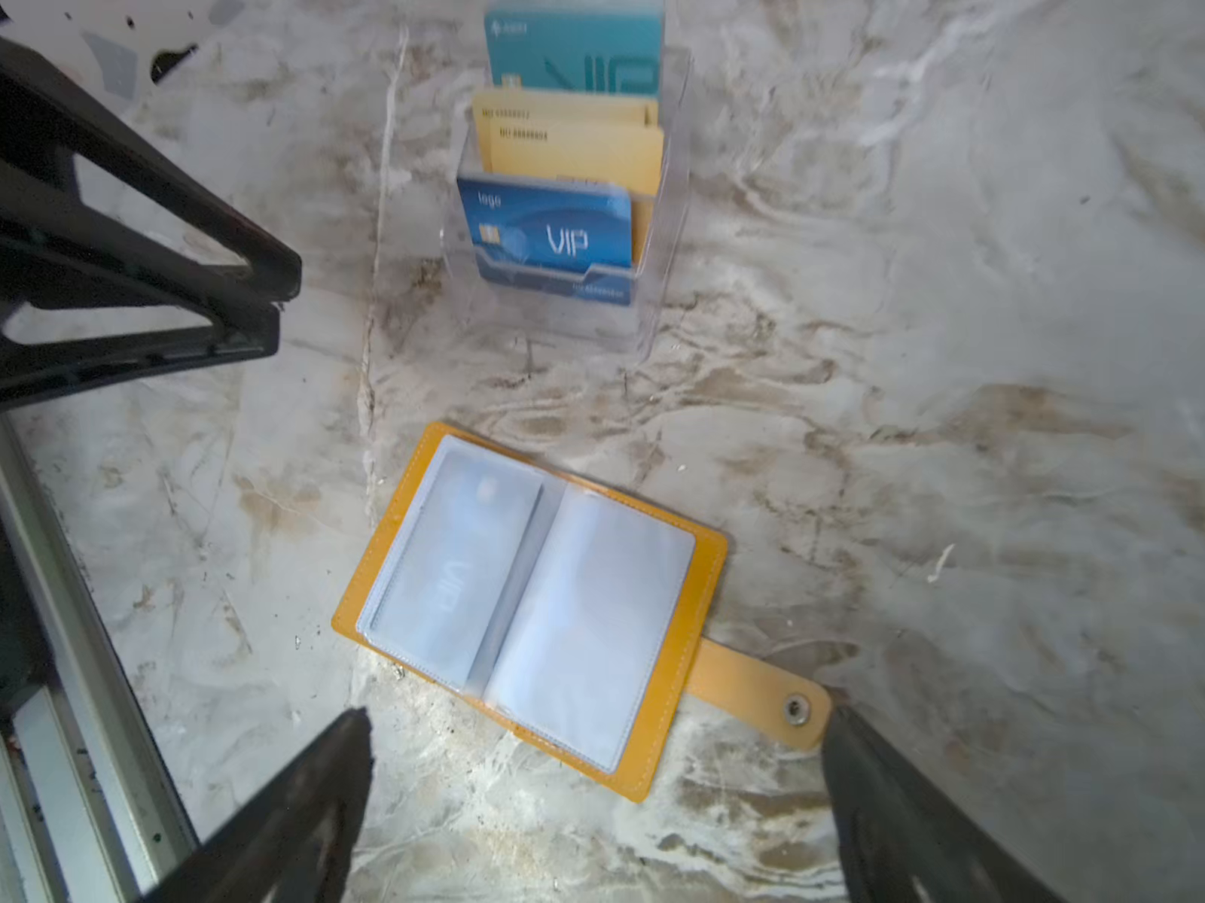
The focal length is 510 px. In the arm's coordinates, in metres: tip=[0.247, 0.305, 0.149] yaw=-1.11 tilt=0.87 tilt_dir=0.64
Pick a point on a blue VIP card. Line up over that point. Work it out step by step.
Blue VIP card: at (550, 48)
Spot straight below the gripper: (653, 695)
Offset right in the image ≈ -0.028 m
Offset up in the image ≈ 0.259 m
Image right, in the arm's axes = (cos(yaw), sin(yaw)) = (cos(-1.11), sin(-1.11)) = (0.445, -0.896)
Image up, in the arm's axes = (-sin(yaw), cos(yaw)) = (0.896, 0.445)
Move = offset right × image right + offset up × image up = -0.028 × (0.445, -0.896) + 0.259 × (0.896, 0.445) = (0.220, 0.140) m
Goal = tip + move = (0.247, 0.305) + (0.220, 0.140) = (0.467, 0.445) m
Distance to move = √(0.220² + 0.140²) = 0.261 m
Lined up before moving (within 0.02 m)? 0.261 ≥ 0.02, so no
